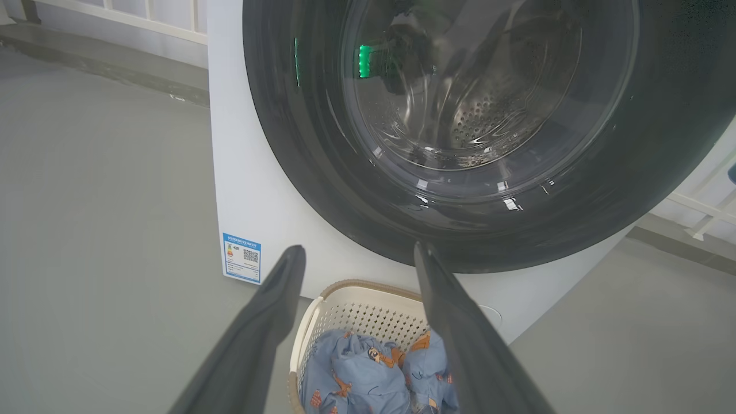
Q: Is the spot at <350, 300> nearer than 22 centimeters to the camera or not?
A: no
Q: distance camera the spot at <563, 290>
[cm]
A: around 46.8 centimeters
Q: Find the distance between the clothes located at <368, 374> and the camera. [cm]
A: around 40.1 centimeters
Q: Need depth of the blue label sticker located at <241, 257> from the camera. [cm]
A: around 51.1 centimeters
